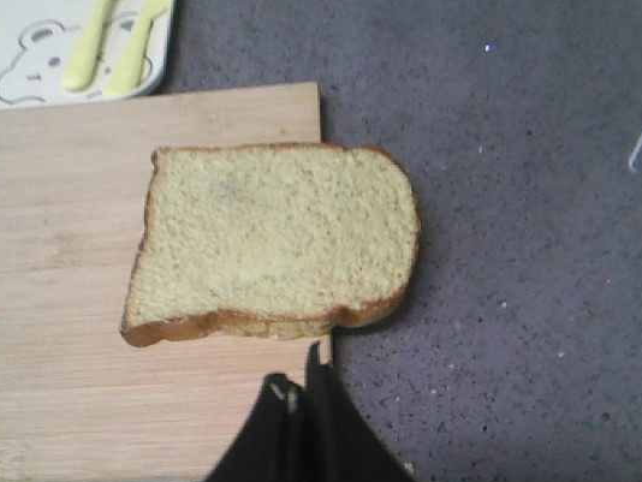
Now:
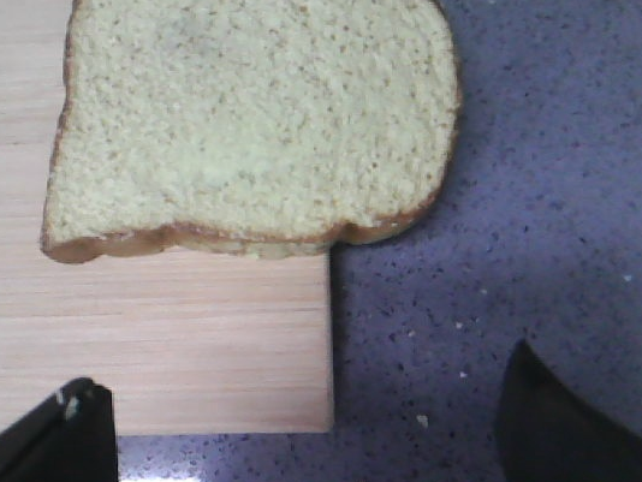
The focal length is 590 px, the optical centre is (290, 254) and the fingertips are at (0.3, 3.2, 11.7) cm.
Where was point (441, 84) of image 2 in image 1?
[405, 216]
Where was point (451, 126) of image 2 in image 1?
[413, 242]
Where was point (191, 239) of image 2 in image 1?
[229, 323]
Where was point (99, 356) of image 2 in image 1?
[155, 414]
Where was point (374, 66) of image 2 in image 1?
[358, 206]
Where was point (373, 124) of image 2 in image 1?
[359, 242]
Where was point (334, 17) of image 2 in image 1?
[330, 176]
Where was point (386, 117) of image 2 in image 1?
[368, 237]
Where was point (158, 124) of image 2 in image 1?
[208, 245]
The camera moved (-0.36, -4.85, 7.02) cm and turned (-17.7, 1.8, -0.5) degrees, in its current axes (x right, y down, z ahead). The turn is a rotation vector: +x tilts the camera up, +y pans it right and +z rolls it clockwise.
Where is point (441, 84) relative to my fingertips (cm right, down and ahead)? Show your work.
In image 1: (405, 216)
Lens distortion: small
Corrected for the turn = (405, 216) rotated by (17.7, -1.8, 0.5) degrees = (394, 25)
Disparity in y = 25 - 84 = -59 px
Pixels from centre = 25 - 254 = -229 px
Depth = (focal length × move down - pixels from centre × move ahead) / disparity = (590 × (-4.85) - (-229) × 7.02) / (-59) = (-2861.5 - (-1607.58)) / (-59) = -1253.92 / (-59) = 21.3 cm
Right of the camera = (x - centre x) × depth / focal length = (441 - 290) × 21.3 / 590 = 5.5 cm
Down from the camera = (y - centre y) × depth / focal length = (84 - 254) × 21.3 / 590 = -6.1 cm
From the fingertips = (right, down, depth) - fingertips = (5.5, -6.1, 21.3) - (0.3, 3.2, 11.7) = (5.2, -9.3, 9.6) cm
Between the fingers? no
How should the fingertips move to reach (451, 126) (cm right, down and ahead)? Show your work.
In image 1: (413, 242)
Lens distortion: small
Corrected for the turn = (413, 242) rotated by (17.7, -1.8, 0.5) degrees = (401, 54)
Disparity in y = 54 - 126 = -72 px
Pixels from centre = 54 - 254 = -200 px
Depth = (focal length × move down - pixels from centre × move ahead) / disparity = (590 × (-4.85) - (-200) × 7.02) / (-72) = (-2861.5 - (-1404)) / (-72) = -1457.5 / (-72) = 20.2 cm
Right of the camera = (x - centre x) × depth / focal length = (451 - 290) × 20.2 / 590 = 5.5 cm
Down from the camera = (y - centre y) × depth / focal length = (126 - 254) × 20.2 / 590 = -4.4 cm
From the fingertips = (right, down, depth) - fingertips = (5.5, -4.4, 20.2) - (0.3, 3.2, 11.7) = (5.2, -7.6, 8.5) cm
Between the fingers? no
